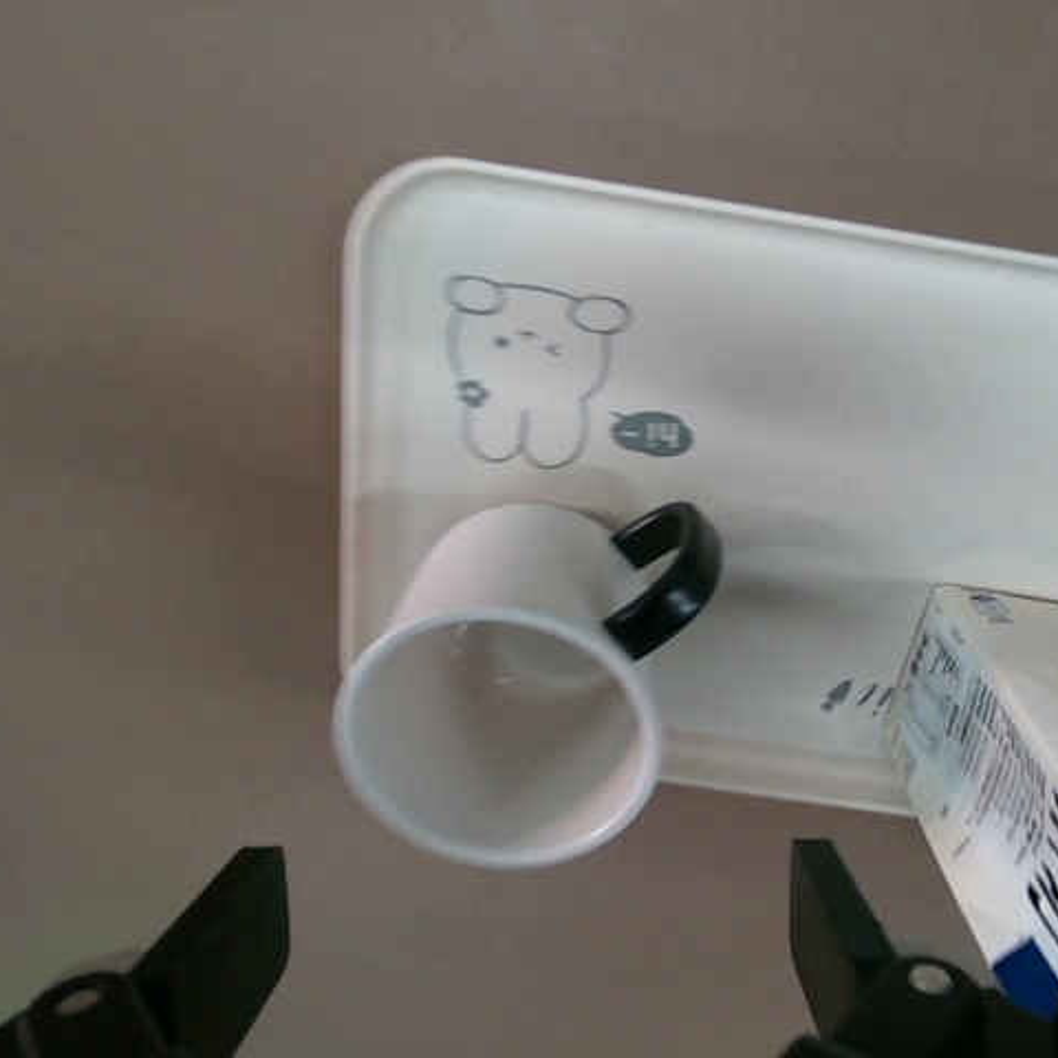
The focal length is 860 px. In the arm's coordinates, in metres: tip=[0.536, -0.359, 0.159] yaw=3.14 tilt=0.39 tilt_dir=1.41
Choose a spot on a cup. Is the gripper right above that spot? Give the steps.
Cup: at (494, 726)
Spot straight below the gripper: (579, 620)
Offset right in the image: about -0.035 m
Offset up in the image: about -0.069 m
Image right, in the arm's axes = (cos(yaw), sin(yaw)) = (cos(3.14), sin(3.14)) = (-1.000, 0.002)
Image up, in the arm's axes = (-sin(yaw), cos(yaw)) = (-0.002, -1.000)
Move = offset right * image right + offset up * image up = -0.035 * (-1.000, 0.002) + (-0.069) * (-0.002, -1.000) = (0.035, 0.069) m
Goal = tip + move = (0.536, -0.359) + (0.035, 0.069) = (0.571, -0.290) m
Distance to move = sqrt(0.035^2 + 0.069^2) = 0.077 m
Lined up (within 0.02 m)? 0.077 >= 0.02, so no
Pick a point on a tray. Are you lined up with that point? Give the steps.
Tray: at (895, 413)
Spot straight below the gripper: (579, 620)
Offset right in the image: about 0.102 m
Offset up in the image: about 0.036 m
Image right, in the arm's axes = (cos(yaw), sin(yaw)) = (cos(3.14), sin(3.14)) = (-1.000, 0.002)
Image up, in the arm's axes = (-sin(yaw), cos(yaw)) = (-0.002, -1.000)
Move = offset right * image right + offset up * image up = 0.102 * (-1.000, 0.002) + 0.036 * (-0.002, -1.000) = (-0.102, -0.036) m
Goal = tip + move = (0.536, -0.359) + (-0.102, -0.036) = (0.434, -0.395) m
Distance to move = sqrt((-0.102)^2 + (-0.036)^2) = 0.108 m
Lined up (within 0.02 m)? 0.108 >= 0.02, so no
